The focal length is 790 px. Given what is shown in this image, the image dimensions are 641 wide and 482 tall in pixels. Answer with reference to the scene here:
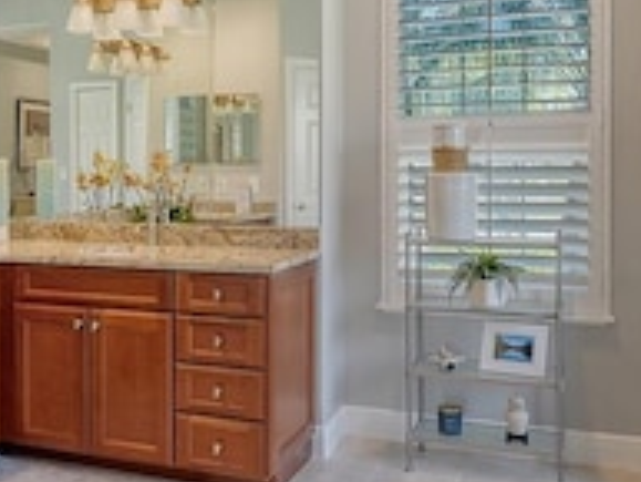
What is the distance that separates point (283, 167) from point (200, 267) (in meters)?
0.72

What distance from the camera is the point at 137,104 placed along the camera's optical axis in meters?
3.80

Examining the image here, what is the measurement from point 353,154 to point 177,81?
3.05 feet

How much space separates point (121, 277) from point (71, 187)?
2.94ft

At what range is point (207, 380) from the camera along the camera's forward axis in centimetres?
322

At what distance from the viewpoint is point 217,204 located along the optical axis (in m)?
3.78

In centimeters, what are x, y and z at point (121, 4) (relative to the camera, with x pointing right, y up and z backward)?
(-101, 119, -377)

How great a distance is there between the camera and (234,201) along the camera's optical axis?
3756 mm

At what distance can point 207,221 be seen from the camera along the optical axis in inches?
149

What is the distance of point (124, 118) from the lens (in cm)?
382

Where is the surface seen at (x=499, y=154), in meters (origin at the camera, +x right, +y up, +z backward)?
(0.78, 0.41, -3.57)

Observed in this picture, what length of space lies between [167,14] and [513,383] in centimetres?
231

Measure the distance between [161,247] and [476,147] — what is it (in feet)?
5.07

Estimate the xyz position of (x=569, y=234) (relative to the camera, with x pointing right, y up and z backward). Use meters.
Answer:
(1.07, 0.05, -3.53)

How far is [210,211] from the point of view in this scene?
149 inches

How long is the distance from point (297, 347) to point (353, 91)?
123 cm

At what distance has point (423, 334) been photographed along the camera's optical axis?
149 inches

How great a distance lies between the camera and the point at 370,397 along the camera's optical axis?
12.7 ft
